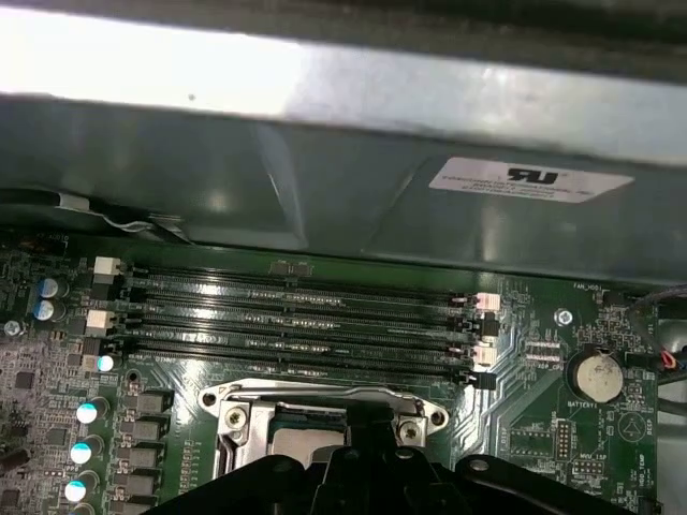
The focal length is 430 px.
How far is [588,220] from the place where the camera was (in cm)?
9.3

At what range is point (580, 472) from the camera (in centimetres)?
17.7

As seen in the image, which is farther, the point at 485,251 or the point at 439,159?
the point at 485,251

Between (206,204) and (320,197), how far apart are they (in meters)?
0.049

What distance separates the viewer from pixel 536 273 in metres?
0.179

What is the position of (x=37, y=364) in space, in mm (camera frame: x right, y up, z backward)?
(-123, -41, -171)

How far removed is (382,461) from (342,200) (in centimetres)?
7.2

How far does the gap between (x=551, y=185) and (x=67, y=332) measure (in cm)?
18.3

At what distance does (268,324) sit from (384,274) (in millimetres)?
52

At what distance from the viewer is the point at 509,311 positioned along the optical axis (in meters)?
0.182

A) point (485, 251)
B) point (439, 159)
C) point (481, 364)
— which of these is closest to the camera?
point (439, 159)

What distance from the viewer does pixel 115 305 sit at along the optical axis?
161 millimetres

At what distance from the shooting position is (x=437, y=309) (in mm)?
178

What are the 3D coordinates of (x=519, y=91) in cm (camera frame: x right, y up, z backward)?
(1.4, 1.3, -3.3)

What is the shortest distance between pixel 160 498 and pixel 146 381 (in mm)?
46

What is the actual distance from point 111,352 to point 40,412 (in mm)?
42

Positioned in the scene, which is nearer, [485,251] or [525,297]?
[485,251]

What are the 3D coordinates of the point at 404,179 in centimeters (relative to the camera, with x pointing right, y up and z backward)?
(1.1, 1.5, -7.7)

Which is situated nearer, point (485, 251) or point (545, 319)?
point (485, 251)

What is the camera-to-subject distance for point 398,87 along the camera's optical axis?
0.033 m

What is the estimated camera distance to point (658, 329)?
20.1 centimetres

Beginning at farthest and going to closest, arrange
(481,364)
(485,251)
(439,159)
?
(481,364) > (485,251) > (439,159)

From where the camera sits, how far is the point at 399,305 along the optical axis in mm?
178
